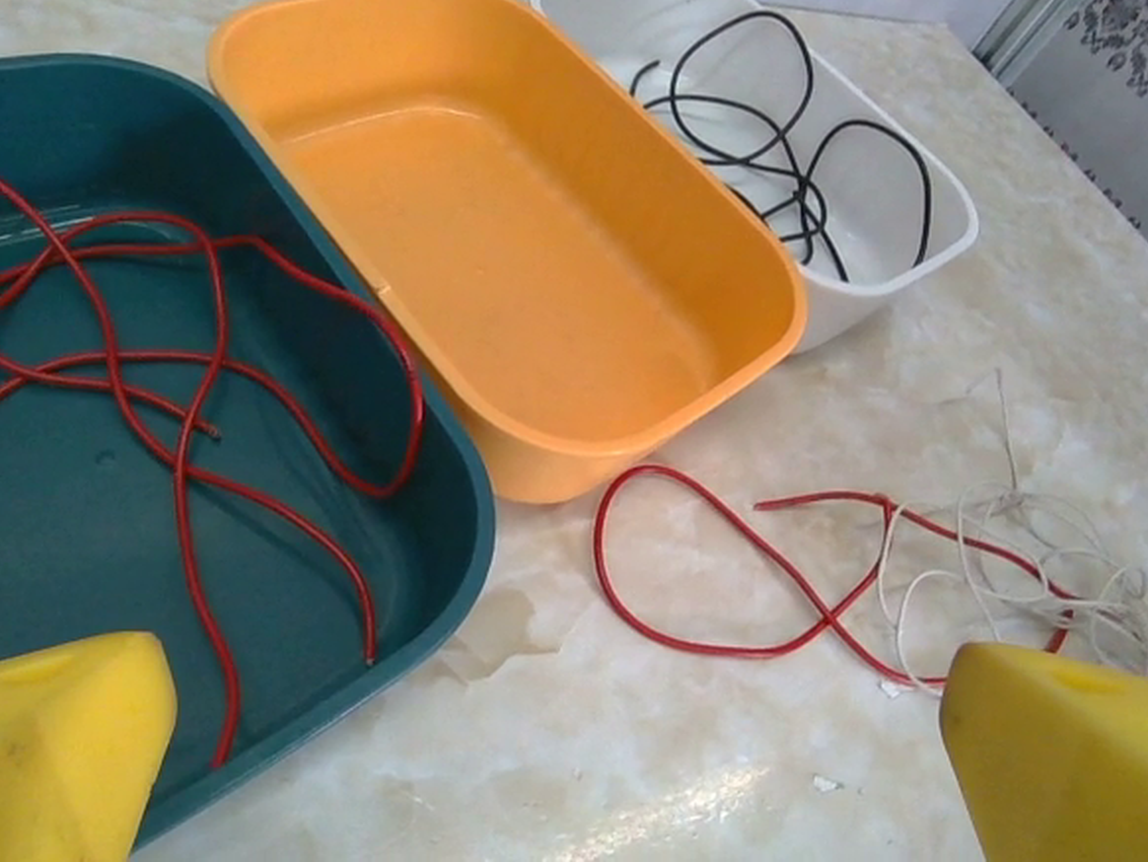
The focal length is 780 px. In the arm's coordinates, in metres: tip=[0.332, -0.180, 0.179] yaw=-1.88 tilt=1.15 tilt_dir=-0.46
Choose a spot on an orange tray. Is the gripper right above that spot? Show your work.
Orange tray: at (527, 154)
Going straight down, the gripper lands at: (372, 857)
Error right in the image ≈ 0.030 m
Error up in the image ≈ 0.312 m
Image right, in the arm's axes = (cos(yaw), sin(yaw)) = (cos(-1.88), sin(-1.88)) = (-0.304, -0.953)
Image up, in the arm's axes = (-sin(yaw), cos(yaw)) = (0.953, -0.304)
Move = error right × image right + error up × image up = 0.030 × (-0.304, -0.953) + 0.312 × (0.953, -0.304) = (0.288, -0.123) m
New position = tip + move = (0.332, -0.180) + (0.288, -0.123) = (0.620, -0.303) m
Distance to move = √(0.288² + (-0.123)²) = 0.313 m
Lined up (within 0.02 m)? 0.313 ≥ 0.02, so no
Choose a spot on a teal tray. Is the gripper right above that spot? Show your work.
Teal tray: at (464, 507)
Going straight down, the gripper lands at: (372, 857)
Error right in the image ≈ 0.006 m
Error up in the image ≈ 0.082 m
Image right, in the arm's axes = (cos(yaw), sin(yaw)) = (cos(-1.88), sin(-1.88)) = (-0.304, -0.953)
Image up, in the arm's axes = (-sin(yaw), cos(yaw)) = (0.953, -0.304)
Move = error right × image right + error up × image up = 0.006 × (-0.304, -0.953) + 0.082 × (0.953, -0.304) = (0.076, -0.031) m
New position = tip + move = (0.332, -0.180) + (0.076, -0.031) = (0.408, -0.211) m
Distance to move = √(0.076² + (-0.031)²) = 0.082 m
Lined up (within 0.02 m)? 0.082 ≥ 0.02, so no
